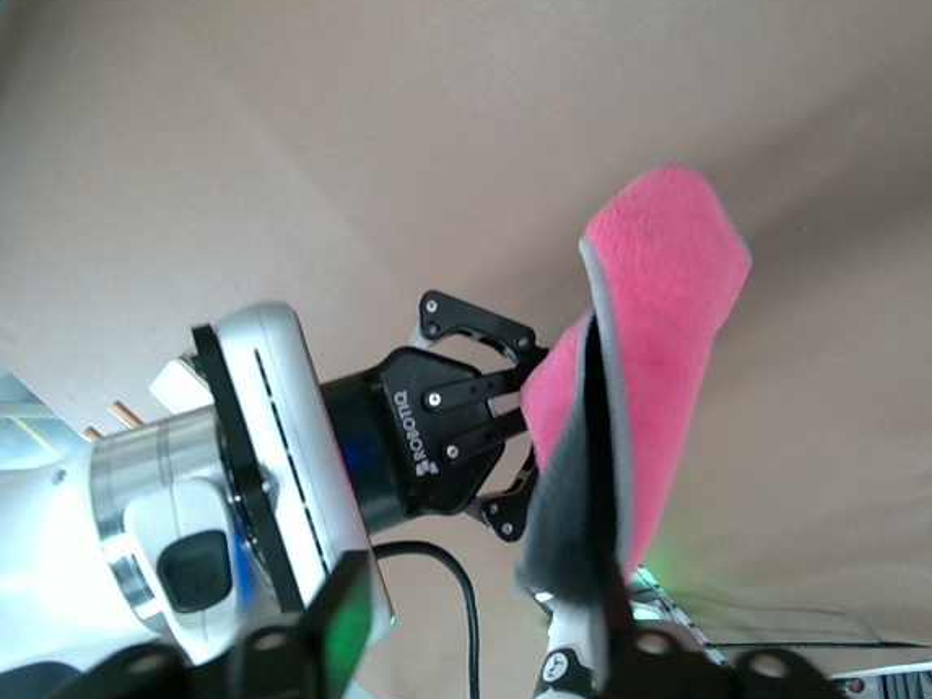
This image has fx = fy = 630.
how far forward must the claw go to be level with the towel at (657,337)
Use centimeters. 2.6 centimeters in the pointing direction.
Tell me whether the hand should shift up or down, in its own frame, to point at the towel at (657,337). The gripper should go up.
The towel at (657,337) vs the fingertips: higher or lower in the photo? The towel at (657,337) is higher in the photo.
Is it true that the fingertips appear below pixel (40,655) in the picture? No.
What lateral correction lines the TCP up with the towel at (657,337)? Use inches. 2.0 inches to the right, more or less.
